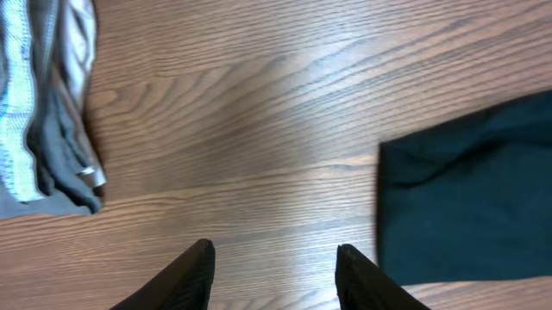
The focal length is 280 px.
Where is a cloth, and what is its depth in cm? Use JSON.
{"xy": [464, 193], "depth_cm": 29.5}
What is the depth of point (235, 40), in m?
0.286
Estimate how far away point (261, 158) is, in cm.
31.4
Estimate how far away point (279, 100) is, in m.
0.298
